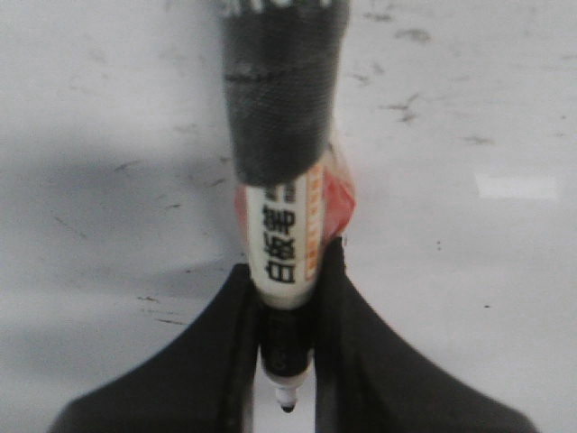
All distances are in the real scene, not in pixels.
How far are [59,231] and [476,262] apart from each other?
0.121m

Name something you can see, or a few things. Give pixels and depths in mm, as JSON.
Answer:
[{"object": "white marker", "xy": [281, 248], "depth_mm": 94}]

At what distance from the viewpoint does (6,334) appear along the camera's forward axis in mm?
164

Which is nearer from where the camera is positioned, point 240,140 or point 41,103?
point 240,140

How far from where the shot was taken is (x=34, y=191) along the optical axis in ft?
0.395

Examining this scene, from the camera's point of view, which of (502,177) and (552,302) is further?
(552,302)

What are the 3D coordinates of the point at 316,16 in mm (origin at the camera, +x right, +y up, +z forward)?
(4, 28, 70)

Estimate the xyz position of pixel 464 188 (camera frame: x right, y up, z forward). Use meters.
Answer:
(0.044, 0.002, 0.111)

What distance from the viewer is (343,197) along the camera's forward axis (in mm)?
111

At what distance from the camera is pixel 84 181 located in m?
0.117

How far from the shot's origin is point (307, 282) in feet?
0.336

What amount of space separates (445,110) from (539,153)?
0.085 feet

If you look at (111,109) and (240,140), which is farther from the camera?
(111,109)

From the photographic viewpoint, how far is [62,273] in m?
0.141

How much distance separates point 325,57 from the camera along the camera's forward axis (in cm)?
7.5

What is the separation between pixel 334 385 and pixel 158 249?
0.070 metres

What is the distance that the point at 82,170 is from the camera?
0.377 feet
